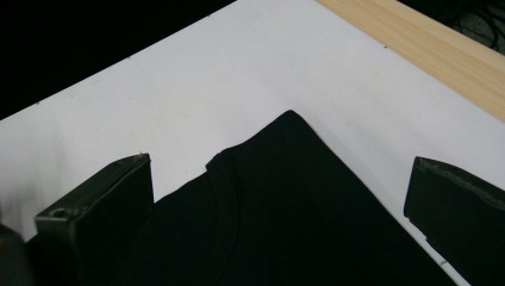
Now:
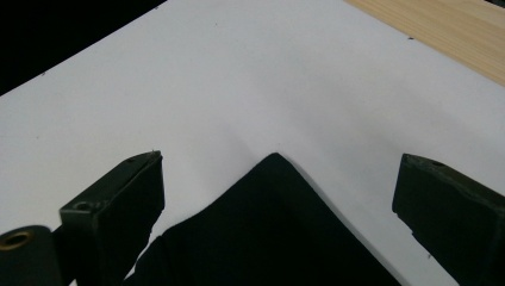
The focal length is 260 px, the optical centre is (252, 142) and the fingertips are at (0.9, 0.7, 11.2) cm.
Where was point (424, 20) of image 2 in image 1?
[400, 36]
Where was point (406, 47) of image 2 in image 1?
[382, 52]
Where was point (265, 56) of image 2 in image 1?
[287, 53]
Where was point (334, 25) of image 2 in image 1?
[335, 35]
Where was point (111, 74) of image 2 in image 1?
[178, 60]
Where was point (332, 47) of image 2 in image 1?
[333, 49]
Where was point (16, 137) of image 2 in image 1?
[114, 98]
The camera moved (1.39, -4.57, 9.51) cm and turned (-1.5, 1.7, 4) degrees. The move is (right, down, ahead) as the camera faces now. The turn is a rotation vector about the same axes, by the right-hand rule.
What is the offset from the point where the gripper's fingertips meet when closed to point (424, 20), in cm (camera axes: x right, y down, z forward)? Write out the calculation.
Same point in image 1: (400, 36)
Lens distortion: small
With the camera's turn undone = (400, 36) rotated by (1.5, -1.7, -4) degrees = (384, 20)
Parallax in x = 384 - 424 = -40 px
Pixels from centre = 384 - 252 = 132 px
Depth = (focal length × move right - pixels from centre × move ahead) / parallax = (260 × 1.39 - 132 × 9.51) / (-40) = (361.4 - 1255.32) / (-40) = -893.92 / (-40) = 22.3 cm
Right of the camera ≈ 15.0 cm
Down from the camera ≈ -10.6 cm
Offset = (right, down, depth) - fingertips = (15.0, -10.6, 22.3) - (0.9, 0.7, 11.2) = (14.1, -11.3, 11.1) cm
Would the fingertips close on that exact spot? no
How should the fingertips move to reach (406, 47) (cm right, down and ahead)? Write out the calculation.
Same point in image 1: (382, 52)
Lens distortion: small
With the camera's turn undone = (382, 52) rotated by (1.5, -1.7, -4) degrees = (367, 37)
Parallax in x = 367 - 406 = -39 px
Pixels from centre = 367 - 252 = 115 px
Depth = (focal length × move right - pixels from centre × move ahead) / parallax = (260 × 1.39 - 115 × 9.51) / (-39) = (361.4 - 1093.65) / (-39) = -732.25 / (-39) = 18.8 cm
Right of the camera ≈ 11.3 cm
Down from the camera ≈ -7.0 cm
Offset = (right, down, depth) - fingertips = (11.3, -7.0, 18.8) - (0.9, 0.7, 11.2) = (10.4, -7.7, 7.6) cm
Would the fingertips close on that exact spot? no
